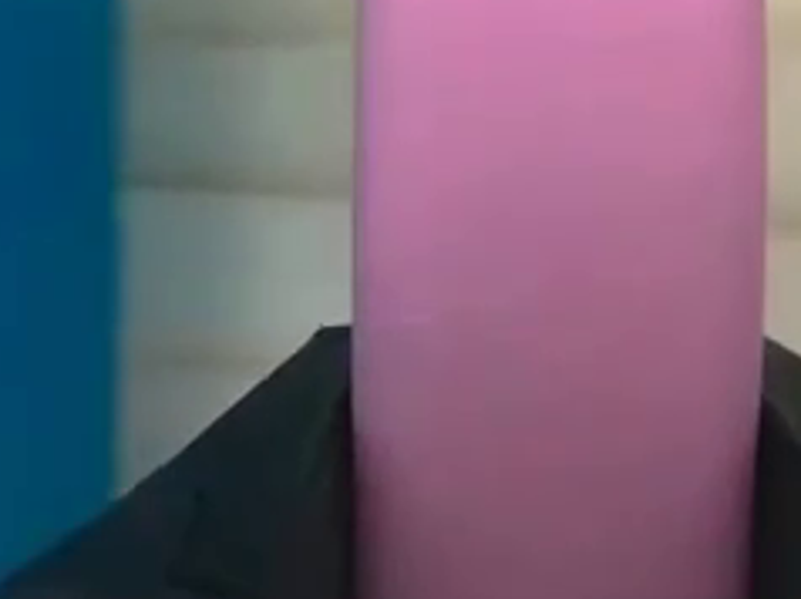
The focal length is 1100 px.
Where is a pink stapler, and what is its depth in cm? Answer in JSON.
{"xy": [560, 79], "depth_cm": 8.2}
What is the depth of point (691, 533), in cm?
8.2
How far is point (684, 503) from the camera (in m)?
0.081
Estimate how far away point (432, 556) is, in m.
0.081
